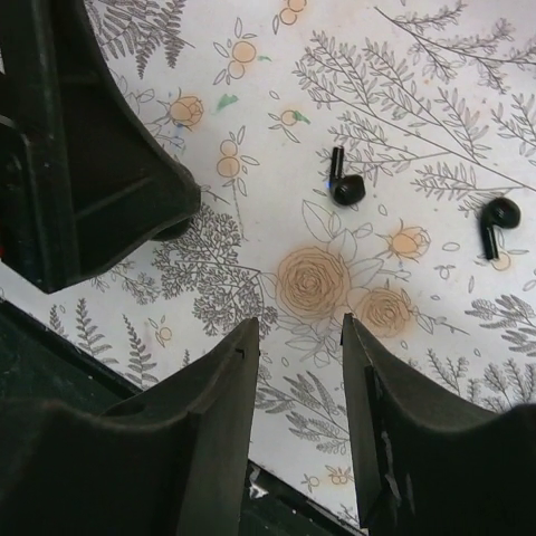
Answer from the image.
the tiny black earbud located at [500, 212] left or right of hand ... Right
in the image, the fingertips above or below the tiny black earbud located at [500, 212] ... Below
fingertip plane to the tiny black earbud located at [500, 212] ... 7.6cm
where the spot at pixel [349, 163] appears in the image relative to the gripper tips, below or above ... Above
